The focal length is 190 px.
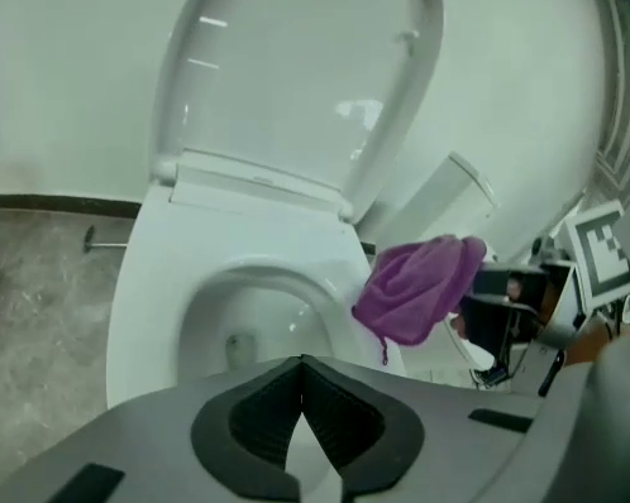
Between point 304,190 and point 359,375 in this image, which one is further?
point 304,190

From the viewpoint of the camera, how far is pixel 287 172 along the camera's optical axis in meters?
0.346

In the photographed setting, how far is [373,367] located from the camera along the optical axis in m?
0.236

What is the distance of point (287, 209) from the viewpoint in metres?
0.339

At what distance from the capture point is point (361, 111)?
31.0 cm

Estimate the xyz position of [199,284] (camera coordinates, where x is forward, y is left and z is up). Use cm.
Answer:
(20.3, 13.8, -4.0)

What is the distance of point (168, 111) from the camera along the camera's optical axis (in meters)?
0.196

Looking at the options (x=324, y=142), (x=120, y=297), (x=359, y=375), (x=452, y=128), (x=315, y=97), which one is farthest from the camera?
(x=452, y=128)

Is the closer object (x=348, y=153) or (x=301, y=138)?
(x=301, y=138)

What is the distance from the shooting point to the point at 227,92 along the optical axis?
0.223 m

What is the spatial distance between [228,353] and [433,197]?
2.469ft

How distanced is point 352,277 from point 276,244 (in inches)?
5.53

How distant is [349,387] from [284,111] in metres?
0.357

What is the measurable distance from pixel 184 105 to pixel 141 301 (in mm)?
279

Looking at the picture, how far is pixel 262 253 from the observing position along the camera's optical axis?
0.271 metres

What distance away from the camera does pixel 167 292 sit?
16.9cm

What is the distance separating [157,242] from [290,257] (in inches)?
7.31

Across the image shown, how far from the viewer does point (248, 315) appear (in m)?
0.407

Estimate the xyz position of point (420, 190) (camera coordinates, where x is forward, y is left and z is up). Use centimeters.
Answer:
(60.8, -36.0, 21.0)

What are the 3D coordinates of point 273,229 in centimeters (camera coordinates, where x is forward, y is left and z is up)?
(30.3, 6.6, 3.6)

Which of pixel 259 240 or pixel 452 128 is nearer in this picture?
pixel 259 240

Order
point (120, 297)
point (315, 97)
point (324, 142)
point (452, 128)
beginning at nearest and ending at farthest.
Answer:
point (120, 297), point (315, 97), point (324, 142), point (452, 128)

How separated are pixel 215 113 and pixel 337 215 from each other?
0.956 feet
